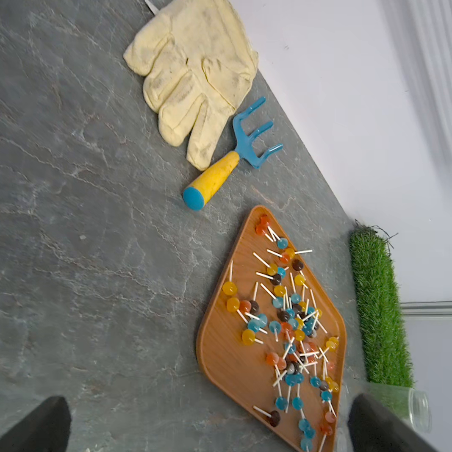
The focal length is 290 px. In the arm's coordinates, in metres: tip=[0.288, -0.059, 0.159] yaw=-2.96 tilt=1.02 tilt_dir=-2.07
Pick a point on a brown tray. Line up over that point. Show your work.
Brown tray: pixel (237, 369)
Where the gripper would land: (51, 372)
Offset right in the picture ≈ 0.188 m
Offset up in the picture ≈ -0.013 m
Picture right, in the arm's axes = (cos(yaw), sin(yaw)) = (cos(-2.96), sin(-2.96)) = (-0.984, -0.181)
Picture up, in the arm's axes = (-sin(yaw), cos(yaw)) = (0.181, -0.984)
Move = offset right × picture right + offset up × picture up = 0.188 × (-0.984, -0.181) + (-0.013) × (0.181, -0.984) = (-0.187, -0.021) m
Target = tip + move = (0.288, -0.059) + (-0.187, -0.021) = (0.101, -0.080) m
Length of the move = √((-0.187)² + (-0.021)²) = 0.188 m
Lined up already (within 0.02 m)? 0.188 ≥ 0.02, so no
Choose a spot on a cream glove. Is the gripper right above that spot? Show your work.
Cream glove: pixel (194, 55)
Where the gripper would land: (51, 372)
Offset right in the picture ≈ 0.112 m
Offset up in the picture ≈ 0.318 m
Picture right, in the arm's axes = (cos(yaw), sin(yaw)) = (cos(-2.96), sin(-2.96)) = (-0.984, -0.181)
Picture up, in the arm's axes = (-sin(yaw), cos(yaw)) = (0.181, -0.984)
Move = offset right × picture right + offset up × picture up = 0.112 × (-0.984, -0.181) + 0.318 × (0.181, -0.984) = (-0.053, -0.333) m
Target = tip + move = (0.288, -0.059) + (-0.053, -0.333) = (0.235, -0.392) m
Length of the move = √((-0.053)² + (-0.333)²) = 0.337 m
Lined up (within 0.02 m)? 0.337 ≥ 0.02, so no
